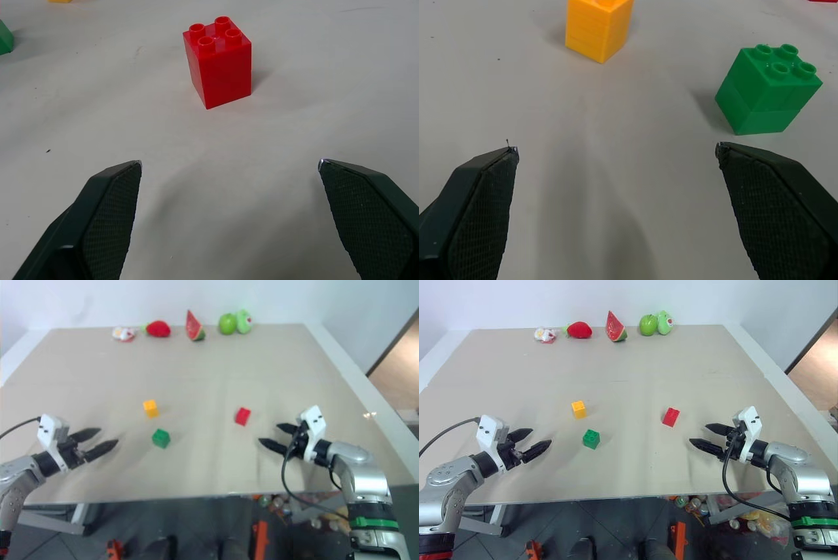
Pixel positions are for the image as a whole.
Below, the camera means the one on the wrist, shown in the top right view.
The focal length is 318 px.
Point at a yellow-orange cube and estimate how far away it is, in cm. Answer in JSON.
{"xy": [599, 17], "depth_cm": 18.9}
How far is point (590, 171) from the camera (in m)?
0.159
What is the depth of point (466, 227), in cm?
6.2
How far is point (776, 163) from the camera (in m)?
0.075
